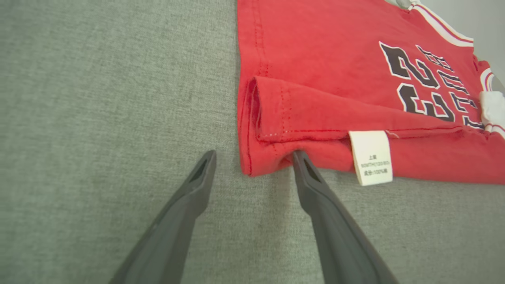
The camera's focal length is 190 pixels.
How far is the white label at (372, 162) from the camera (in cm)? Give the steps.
Real span ~ 3.0 cm
Edges: (367, 131), (376, 184)
Span in pixels = sqrt((376 - 367)**2 + (184 - 131)**2) = 54 px
Depth = focal length * real span / span in pixels = 190 * 3.0 / 54 = 10.6 cm
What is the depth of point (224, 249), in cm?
8.7
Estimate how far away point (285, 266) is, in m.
0.094
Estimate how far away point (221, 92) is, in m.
0.105
